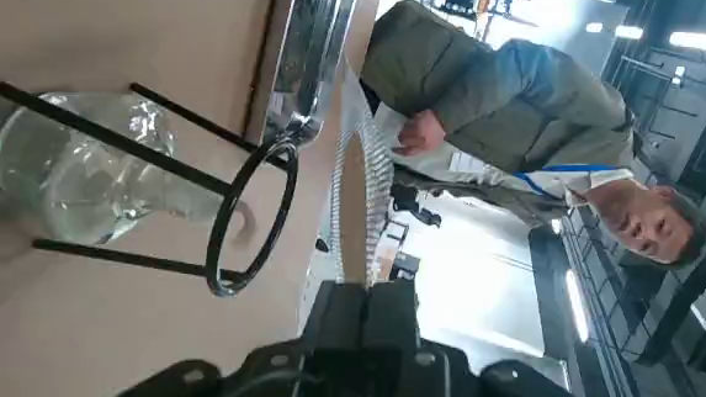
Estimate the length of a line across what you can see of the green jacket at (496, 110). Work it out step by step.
True size ≈ 27.1 cm
Endpoints: (480, 158), (520, 40)
Size in pixels = sqrt((520 - 480)^2 + (158 - 40)^2) = 125 px
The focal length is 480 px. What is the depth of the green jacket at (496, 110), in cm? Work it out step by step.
Depth = focal length * true size / size in pixels = 480 * 27.1 / 125 = 104.1 cm
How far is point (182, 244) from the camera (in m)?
0.428
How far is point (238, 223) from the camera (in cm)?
53.9
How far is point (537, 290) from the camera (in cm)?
668.9
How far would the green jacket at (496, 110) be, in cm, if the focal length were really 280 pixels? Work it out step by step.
Depth = focal length * true size / size in pixels = 280 * 27.1 / 125 = 60.7 cm
